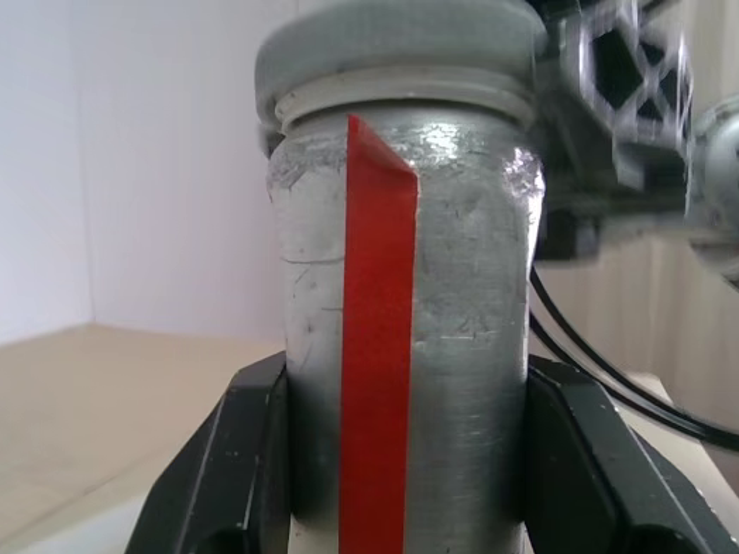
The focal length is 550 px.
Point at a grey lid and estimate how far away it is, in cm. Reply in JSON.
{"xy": [495, 35], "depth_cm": 7.0}
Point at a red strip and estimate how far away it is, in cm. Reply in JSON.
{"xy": [382, 186], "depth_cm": 7.2}
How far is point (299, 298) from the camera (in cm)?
8.1
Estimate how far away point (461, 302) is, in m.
0.074
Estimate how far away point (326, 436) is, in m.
0.079
